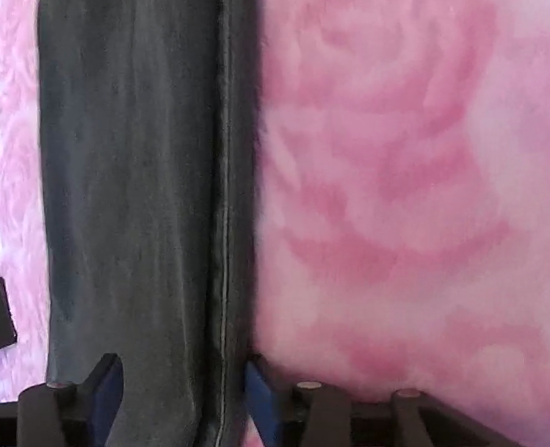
The camera is separated from the spot at pixel (209, 196) by 6 inches.
In this photo, of the spot at pixel (371, 102) and the spot at pixel (83, 424), the more distant one is the spot at pixel (371, 102).
The image puts the spot at pixel (319, 256) at a depth of 5 inches.
Seen from the camera, the spot at pixel (8, 22) lies at a depth of 15 inches.
From the spot at pixel (371, 102) to the spot at pixel (464, 337) it is 2 inches.
Seen from the camera, the spot at pixel (464, 337) lies at a depth of 4 inches.
In this image, the depth of the spot at pixel (151, 29) is roughly 6 inches.
